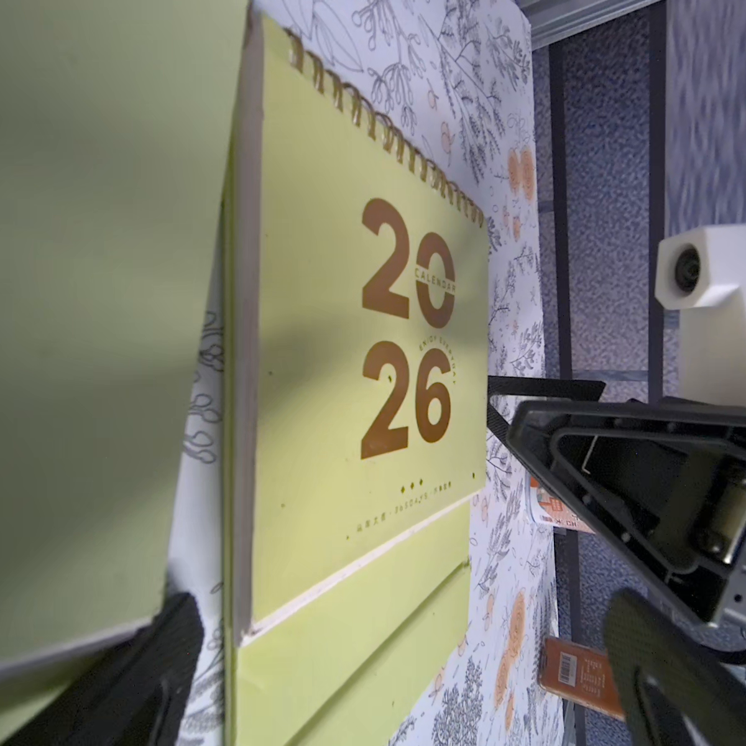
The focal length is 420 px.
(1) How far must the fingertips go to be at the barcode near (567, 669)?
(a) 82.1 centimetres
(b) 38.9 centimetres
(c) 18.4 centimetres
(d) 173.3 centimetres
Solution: (b) 38.9 centimetres
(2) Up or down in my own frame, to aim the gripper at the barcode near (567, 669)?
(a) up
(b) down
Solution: (b) down
